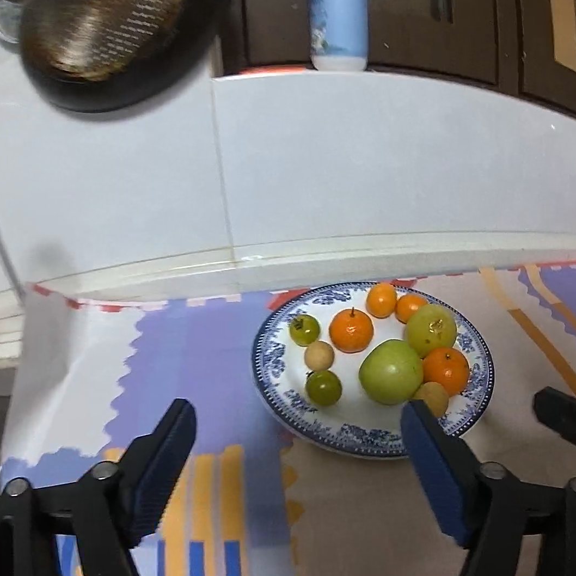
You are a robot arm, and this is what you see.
The distance from the bright mat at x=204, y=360 to the small tan round fruit at x=320, y=356 is 114 millimetres.
Looking at the orange and the big green apple, the camera sits closer to the big green apple.
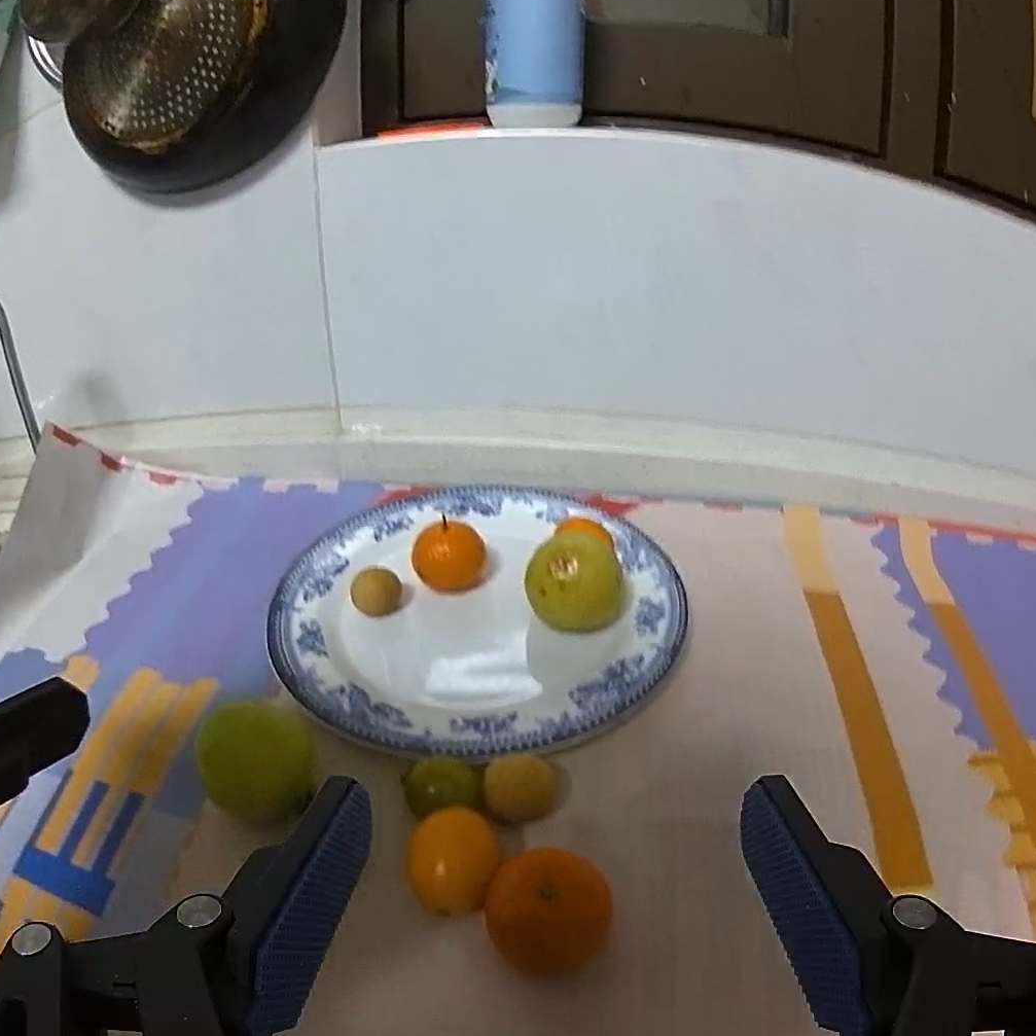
The distance from the colourful patterned mat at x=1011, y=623 to the small brownish fruit at x=376, y=590 is 395 millimetres.
Looking at the tangerine and the blue-and-white plate, the camera sits closer to the blue-and-white plate.
